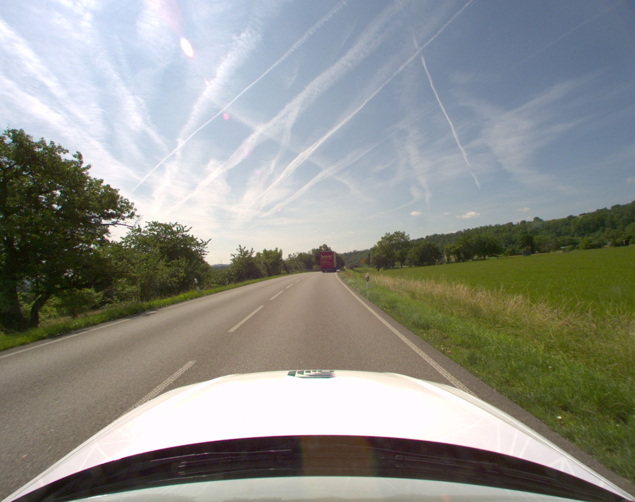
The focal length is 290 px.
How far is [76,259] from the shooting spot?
12057 mm

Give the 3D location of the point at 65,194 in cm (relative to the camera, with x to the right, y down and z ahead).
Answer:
(-1113, -242, 1228)

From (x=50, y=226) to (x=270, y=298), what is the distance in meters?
9.62

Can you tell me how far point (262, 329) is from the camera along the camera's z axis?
262 inches

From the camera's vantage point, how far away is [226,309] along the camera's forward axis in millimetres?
9733

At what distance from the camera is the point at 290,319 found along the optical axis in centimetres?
766

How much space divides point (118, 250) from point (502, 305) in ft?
106

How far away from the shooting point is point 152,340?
570 cm

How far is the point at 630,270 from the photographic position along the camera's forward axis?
685 inches

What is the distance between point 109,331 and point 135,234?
30103mm

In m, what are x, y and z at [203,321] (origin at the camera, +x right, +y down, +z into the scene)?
(-3.23, 1.94, 7.83)

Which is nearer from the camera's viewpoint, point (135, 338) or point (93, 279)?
point (135, 338)

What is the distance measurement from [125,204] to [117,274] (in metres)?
5.19

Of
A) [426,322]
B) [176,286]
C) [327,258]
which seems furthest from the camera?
[327,258]

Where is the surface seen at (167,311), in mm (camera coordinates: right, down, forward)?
(-5296, 2087, 9778)

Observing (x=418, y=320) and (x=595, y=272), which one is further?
(x=595, y=272)

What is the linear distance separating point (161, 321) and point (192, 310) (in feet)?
5.45

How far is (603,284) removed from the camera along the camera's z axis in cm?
1361

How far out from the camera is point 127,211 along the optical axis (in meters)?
12.4

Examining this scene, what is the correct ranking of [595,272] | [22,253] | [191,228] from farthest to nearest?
[191,228] > [595,272] > [22,253]

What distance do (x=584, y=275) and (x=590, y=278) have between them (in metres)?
1.63

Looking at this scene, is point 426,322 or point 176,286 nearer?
point 426,322

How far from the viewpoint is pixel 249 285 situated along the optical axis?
75.7 feet
